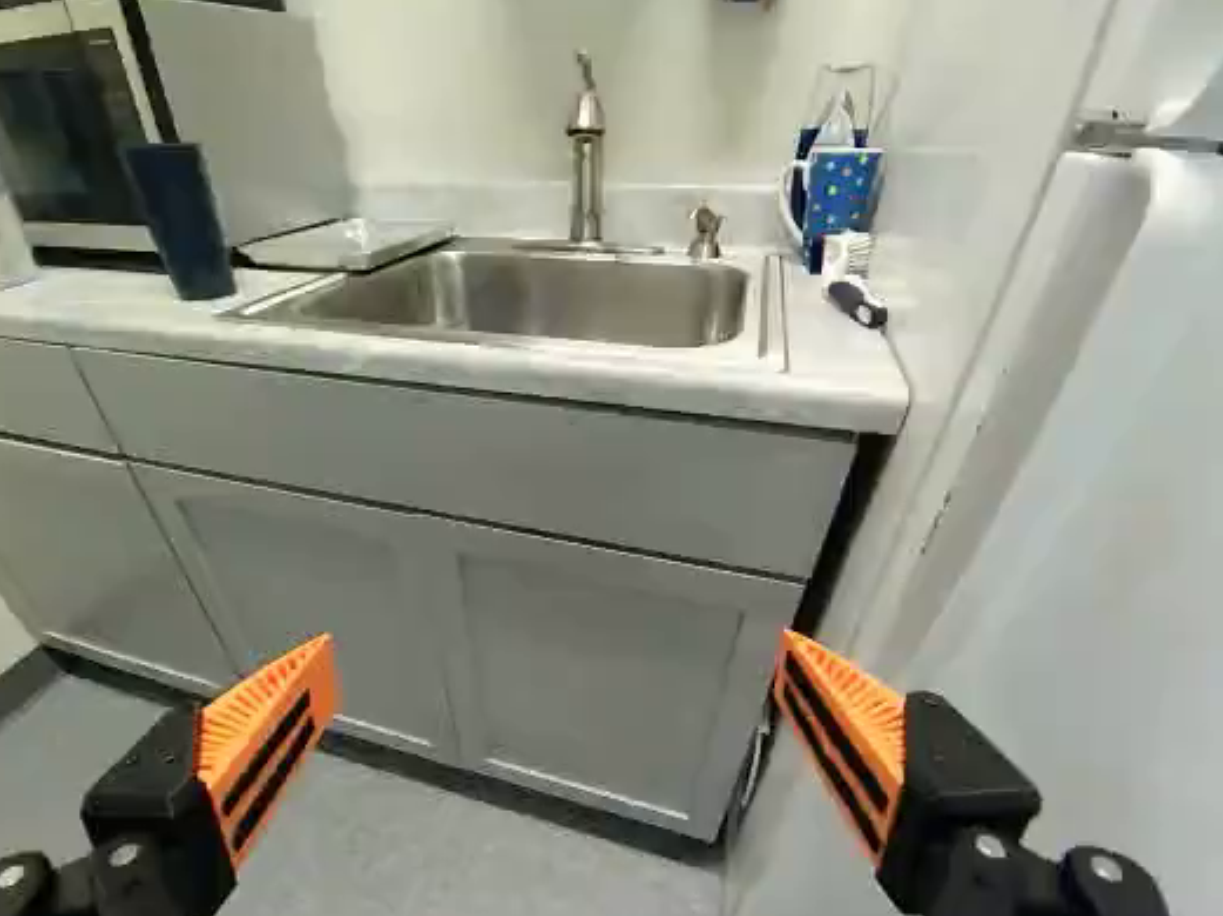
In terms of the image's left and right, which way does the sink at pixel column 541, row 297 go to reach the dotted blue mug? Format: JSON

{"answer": "right"}

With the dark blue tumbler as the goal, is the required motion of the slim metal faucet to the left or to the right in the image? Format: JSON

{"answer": "left"}

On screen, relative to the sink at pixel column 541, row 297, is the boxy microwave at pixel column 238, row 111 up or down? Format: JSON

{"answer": "up"}

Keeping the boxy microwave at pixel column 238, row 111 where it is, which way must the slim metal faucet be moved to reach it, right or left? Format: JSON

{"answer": "left"}

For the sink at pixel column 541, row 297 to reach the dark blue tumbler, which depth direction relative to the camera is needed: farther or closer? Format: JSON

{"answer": "closer"}

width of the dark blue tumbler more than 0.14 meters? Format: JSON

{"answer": false}

